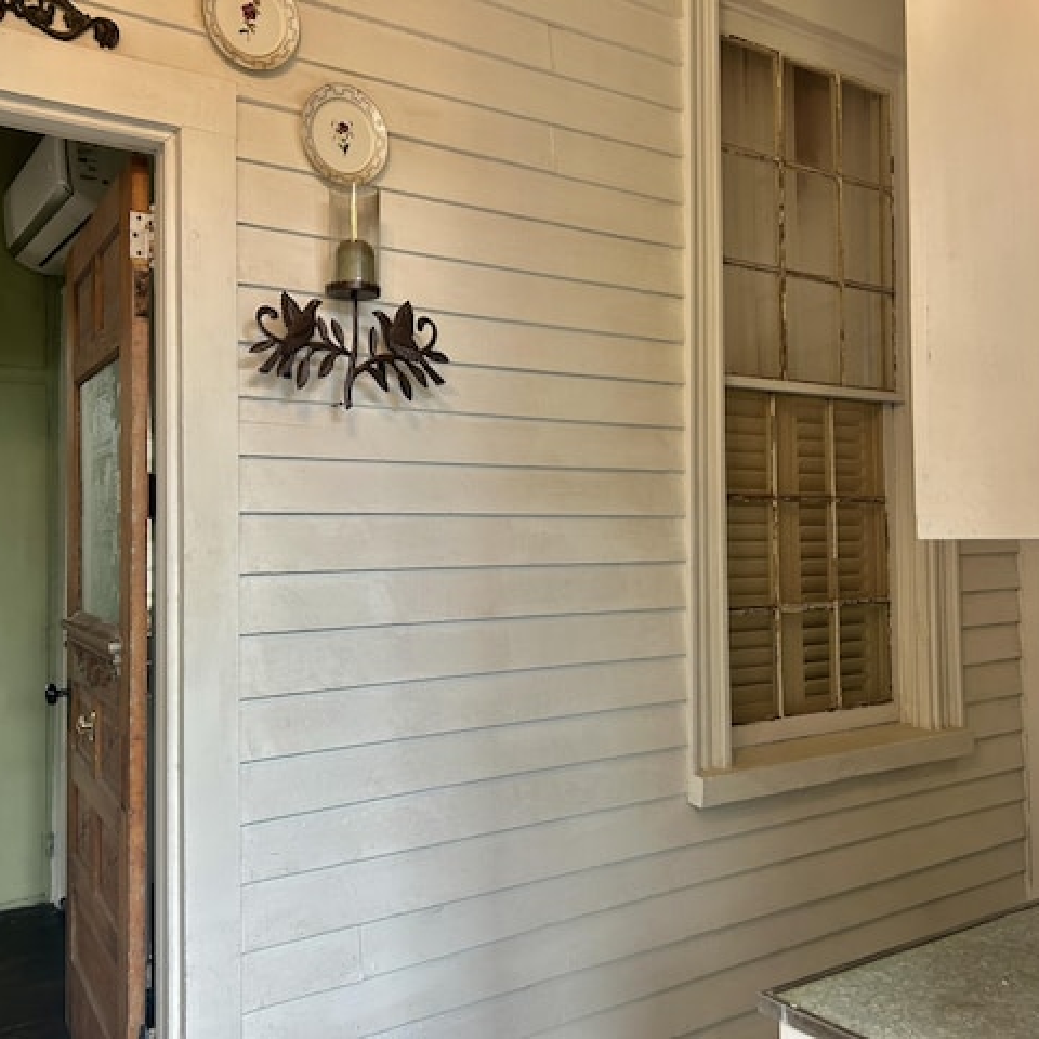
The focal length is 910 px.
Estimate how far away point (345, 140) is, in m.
1.831
